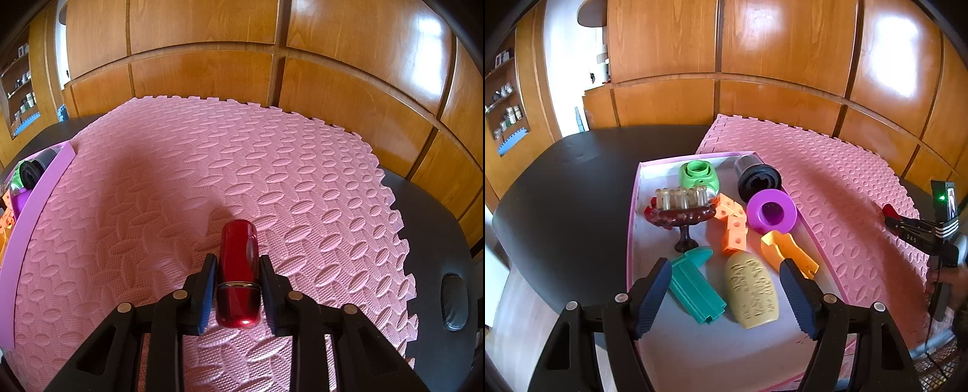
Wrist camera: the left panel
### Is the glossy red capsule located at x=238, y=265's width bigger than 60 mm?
No

